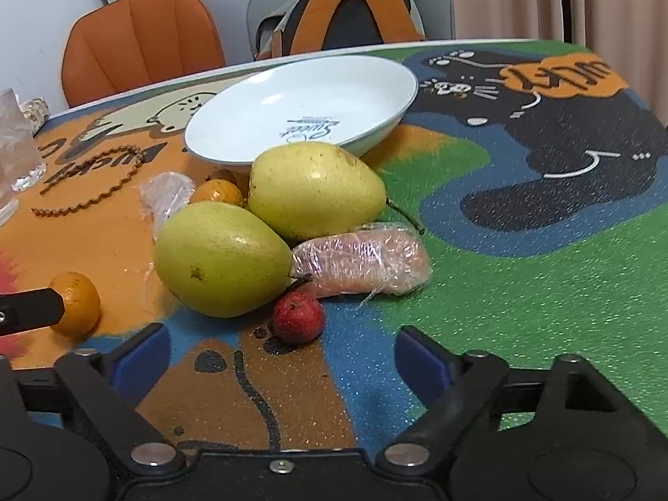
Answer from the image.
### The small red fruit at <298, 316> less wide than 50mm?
yes

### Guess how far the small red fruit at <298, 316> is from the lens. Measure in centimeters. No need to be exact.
21cm.

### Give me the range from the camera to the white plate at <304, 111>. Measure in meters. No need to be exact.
Looks like 0.41m.

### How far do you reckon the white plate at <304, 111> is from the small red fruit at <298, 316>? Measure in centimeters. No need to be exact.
Best guess: 26cm.

